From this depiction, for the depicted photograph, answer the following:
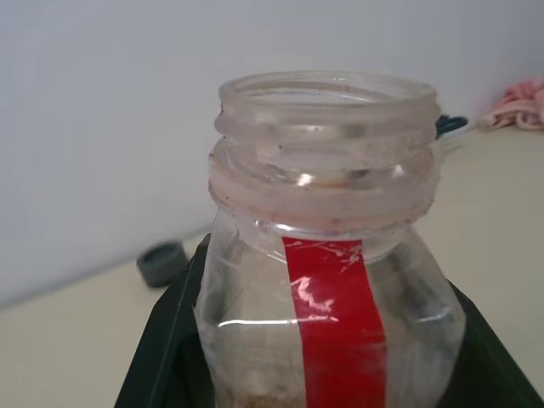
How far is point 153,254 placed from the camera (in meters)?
0.439

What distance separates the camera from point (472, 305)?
2.86 inches

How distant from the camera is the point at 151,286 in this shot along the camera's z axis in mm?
426

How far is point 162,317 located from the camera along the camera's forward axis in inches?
2.61

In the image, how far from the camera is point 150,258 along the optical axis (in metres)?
0.433

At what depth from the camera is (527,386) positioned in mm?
59
